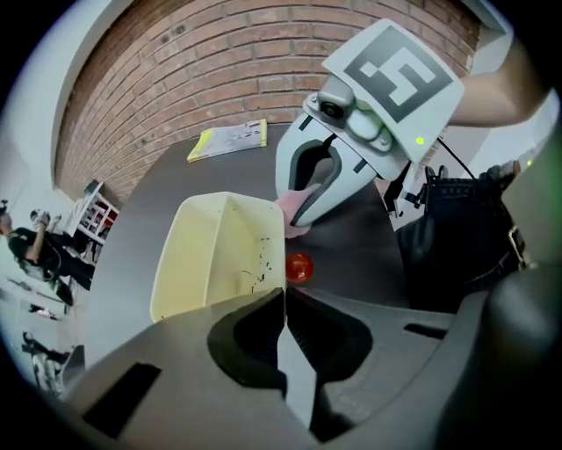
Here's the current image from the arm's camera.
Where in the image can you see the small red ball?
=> (299,268)
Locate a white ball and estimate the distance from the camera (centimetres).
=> White ball not visible.
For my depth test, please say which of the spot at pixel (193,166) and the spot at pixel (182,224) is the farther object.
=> spot at pixel (193,166)
